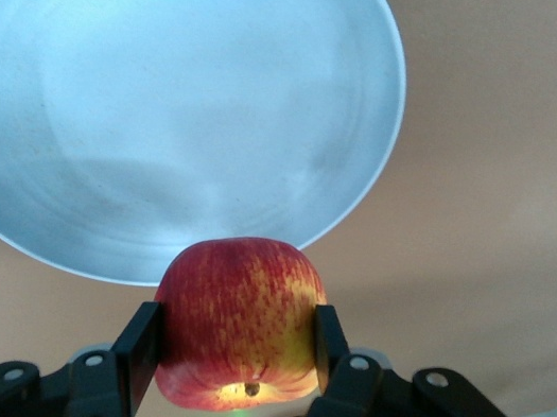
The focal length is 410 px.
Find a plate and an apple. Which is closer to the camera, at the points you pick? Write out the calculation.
Plate: pixel (143, 91), depth: about 18.0 cm
Apple: pixel (240, 298), depth: about 14.0 cm
Depths: 14.0 < 18.0
Closer: apple
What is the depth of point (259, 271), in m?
0.148
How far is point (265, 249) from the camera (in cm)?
15.9
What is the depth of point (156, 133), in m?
0.195
